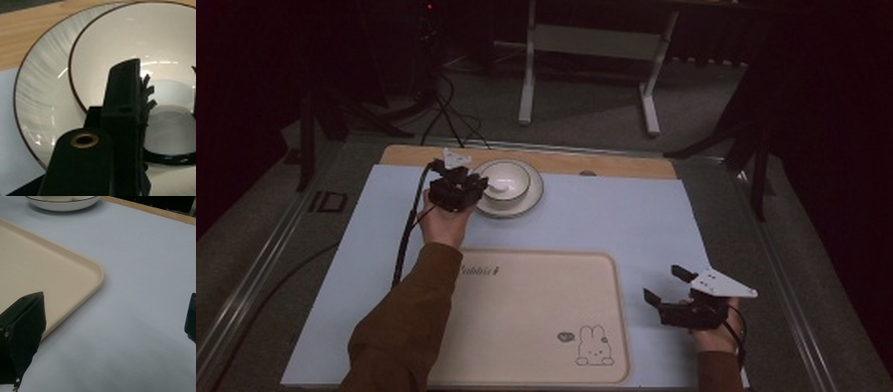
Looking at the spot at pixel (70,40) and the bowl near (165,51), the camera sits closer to the bowl near (165,51).
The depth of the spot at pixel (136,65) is 0.107 m.
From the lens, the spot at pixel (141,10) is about 0.224 m away.
